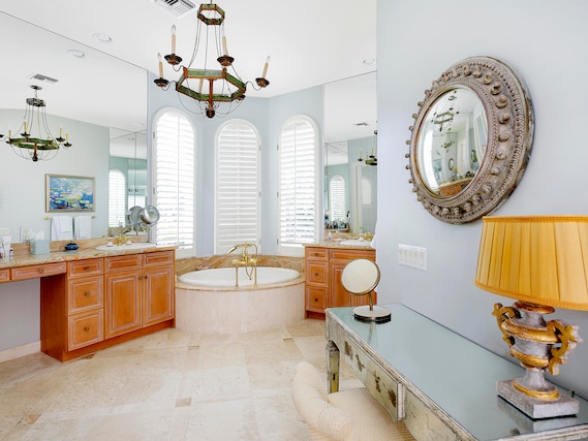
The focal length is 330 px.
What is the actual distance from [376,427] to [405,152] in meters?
1.46

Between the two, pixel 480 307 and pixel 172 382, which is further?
pixel 172 382

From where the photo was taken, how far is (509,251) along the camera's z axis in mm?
879

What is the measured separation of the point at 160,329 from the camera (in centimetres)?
377

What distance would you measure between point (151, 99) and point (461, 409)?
449cm

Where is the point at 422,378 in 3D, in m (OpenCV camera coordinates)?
(0.43, 0.53, 1.10)

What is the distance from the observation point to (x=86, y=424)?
2.05 m

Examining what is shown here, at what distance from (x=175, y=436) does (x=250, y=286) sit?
2.02m

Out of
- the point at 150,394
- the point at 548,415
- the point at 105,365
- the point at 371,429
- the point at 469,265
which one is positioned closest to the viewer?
the point at 548,415

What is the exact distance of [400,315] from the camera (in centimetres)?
180

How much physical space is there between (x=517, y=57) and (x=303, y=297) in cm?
345

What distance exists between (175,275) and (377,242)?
269cm

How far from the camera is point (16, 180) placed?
288cm

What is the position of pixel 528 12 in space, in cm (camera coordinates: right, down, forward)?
(87, -77, 122)

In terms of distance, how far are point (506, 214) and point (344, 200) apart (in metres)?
3.14

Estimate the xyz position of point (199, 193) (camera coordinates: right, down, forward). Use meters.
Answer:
(-1.37, -0.39, 4.72)

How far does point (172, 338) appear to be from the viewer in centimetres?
354

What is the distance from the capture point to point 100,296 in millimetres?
3125

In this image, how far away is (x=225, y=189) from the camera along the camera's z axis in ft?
16.0

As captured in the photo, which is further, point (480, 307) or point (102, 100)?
point (102, 100)

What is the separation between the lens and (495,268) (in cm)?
92

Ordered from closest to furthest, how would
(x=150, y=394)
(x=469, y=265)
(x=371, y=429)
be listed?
(x=371, y=429)
(x=469, y=265)
(x=150, y=394)
